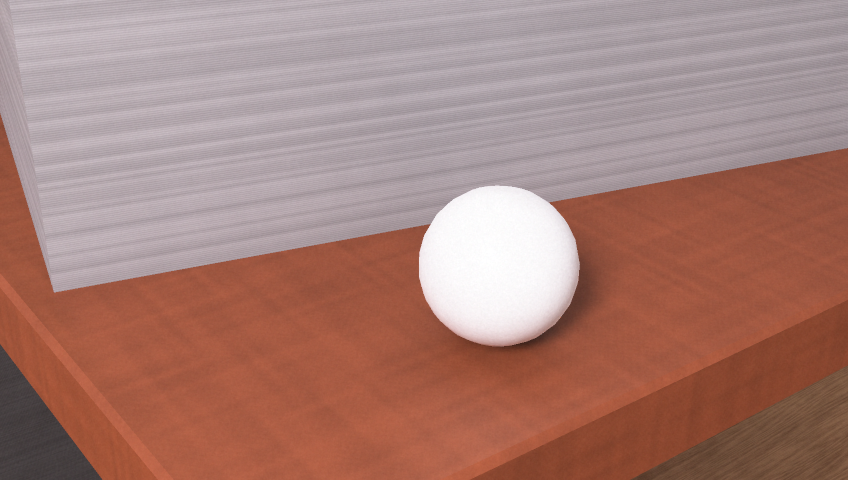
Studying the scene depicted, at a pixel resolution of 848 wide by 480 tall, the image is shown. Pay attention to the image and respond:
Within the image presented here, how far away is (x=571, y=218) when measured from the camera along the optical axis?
0.382 m

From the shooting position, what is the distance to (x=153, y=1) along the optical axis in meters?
0.309

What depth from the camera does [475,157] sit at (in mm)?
373

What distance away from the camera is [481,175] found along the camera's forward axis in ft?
1.236

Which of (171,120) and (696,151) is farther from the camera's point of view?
(696,151)

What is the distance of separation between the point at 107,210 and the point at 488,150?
12.2 cm

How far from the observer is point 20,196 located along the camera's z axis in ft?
1.285

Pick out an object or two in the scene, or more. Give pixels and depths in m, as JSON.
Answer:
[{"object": "ball", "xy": [499, 265], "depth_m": 0.285}]

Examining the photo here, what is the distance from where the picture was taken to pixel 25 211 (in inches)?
15.01

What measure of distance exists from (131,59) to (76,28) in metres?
0.017

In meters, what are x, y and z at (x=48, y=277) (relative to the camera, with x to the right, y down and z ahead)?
(-0.112, 0.011, 0.341)

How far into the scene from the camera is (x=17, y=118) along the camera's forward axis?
1.157 ft

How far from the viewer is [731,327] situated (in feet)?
1.053

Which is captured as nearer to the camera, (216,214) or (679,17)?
(216,214)

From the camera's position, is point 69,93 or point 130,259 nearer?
point 69,93

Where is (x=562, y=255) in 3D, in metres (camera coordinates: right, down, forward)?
(0.035, 0.004, 0.292)

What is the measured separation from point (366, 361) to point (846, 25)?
0.750ft

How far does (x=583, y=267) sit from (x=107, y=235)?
0.467 ft
